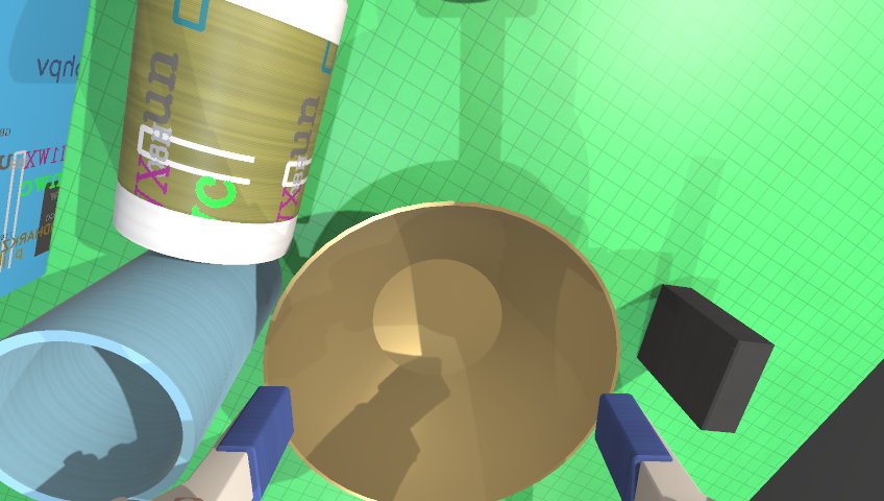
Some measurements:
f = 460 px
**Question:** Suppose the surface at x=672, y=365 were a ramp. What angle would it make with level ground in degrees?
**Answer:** 90°.

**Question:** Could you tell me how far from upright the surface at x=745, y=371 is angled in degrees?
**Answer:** 90°.

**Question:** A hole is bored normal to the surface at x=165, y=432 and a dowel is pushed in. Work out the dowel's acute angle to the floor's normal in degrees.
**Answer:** 89°.

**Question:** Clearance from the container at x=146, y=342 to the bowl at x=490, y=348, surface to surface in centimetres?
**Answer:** 0.5cm.

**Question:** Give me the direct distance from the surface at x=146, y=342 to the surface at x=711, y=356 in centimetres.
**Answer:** 20.1cm.

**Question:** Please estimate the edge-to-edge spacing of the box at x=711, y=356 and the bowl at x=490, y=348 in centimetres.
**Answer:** 4.0cm.

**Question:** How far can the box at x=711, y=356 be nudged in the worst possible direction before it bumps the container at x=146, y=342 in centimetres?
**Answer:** 18.2cm.

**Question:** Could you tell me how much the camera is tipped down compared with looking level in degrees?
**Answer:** 70°.

